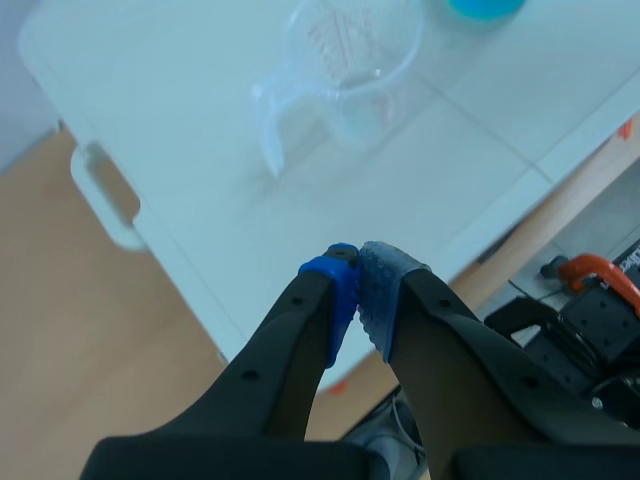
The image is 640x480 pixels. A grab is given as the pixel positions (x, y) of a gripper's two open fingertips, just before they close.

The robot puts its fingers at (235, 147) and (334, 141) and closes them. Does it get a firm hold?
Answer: No

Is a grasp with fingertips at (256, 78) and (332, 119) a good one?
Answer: Yes

